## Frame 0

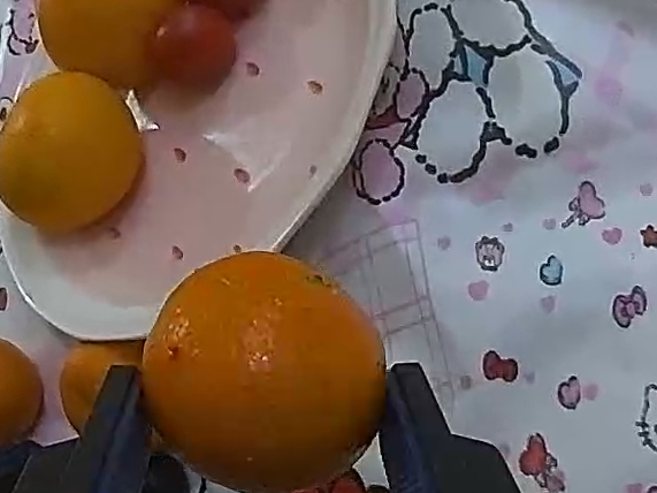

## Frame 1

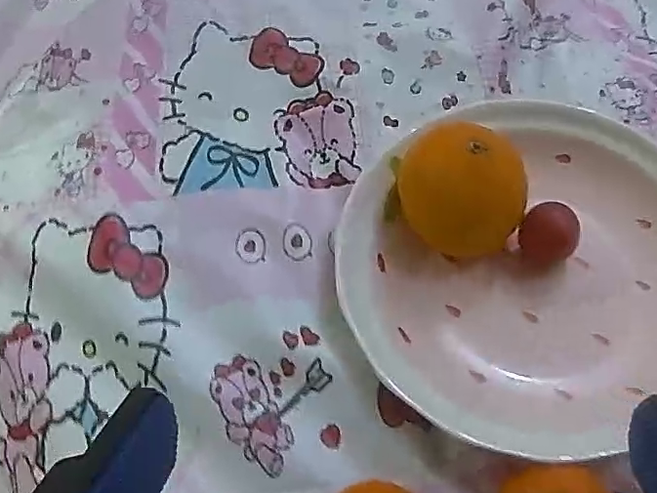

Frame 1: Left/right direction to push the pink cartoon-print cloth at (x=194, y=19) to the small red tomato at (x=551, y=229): right.
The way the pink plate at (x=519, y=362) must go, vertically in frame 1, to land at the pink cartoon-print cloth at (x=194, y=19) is up.
